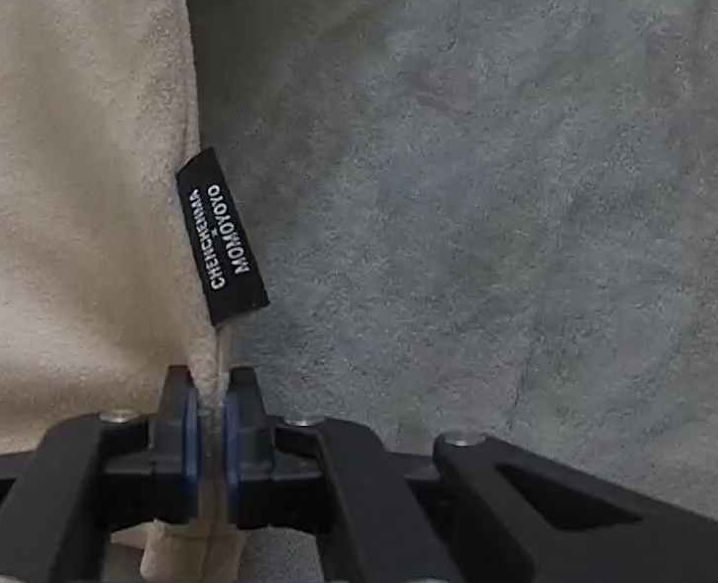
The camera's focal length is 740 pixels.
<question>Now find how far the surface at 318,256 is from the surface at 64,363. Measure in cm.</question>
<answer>6.7 cm</answer>
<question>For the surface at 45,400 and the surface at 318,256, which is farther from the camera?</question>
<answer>the surface at 318,256</answer>
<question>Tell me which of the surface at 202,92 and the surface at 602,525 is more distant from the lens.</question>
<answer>the surface at 202,92</answer>
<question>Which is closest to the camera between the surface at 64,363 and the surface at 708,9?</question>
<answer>the surface at 64,363</answer>
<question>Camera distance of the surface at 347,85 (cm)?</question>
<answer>19.8 cm</answer>
